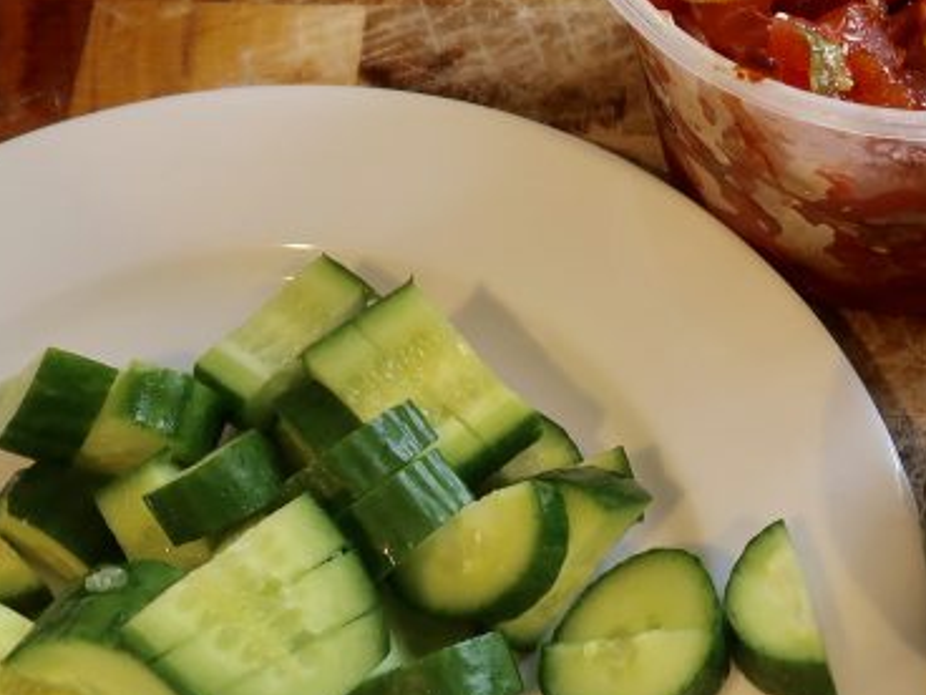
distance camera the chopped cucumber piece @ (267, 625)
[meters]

About 0.368 m.

